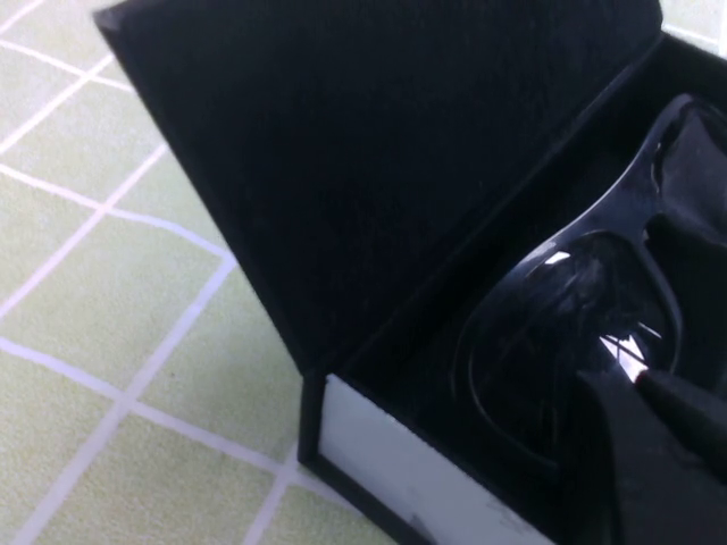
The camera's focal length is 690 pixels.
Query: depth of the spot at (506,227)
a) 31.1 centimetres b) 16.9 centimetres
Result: b
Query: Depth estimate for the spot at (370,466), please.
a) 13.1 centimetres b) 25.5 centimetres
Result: a
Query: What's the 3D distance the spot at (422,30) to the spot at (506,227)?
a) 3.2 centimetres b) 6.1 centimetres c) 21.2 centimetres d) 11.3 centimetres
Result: b
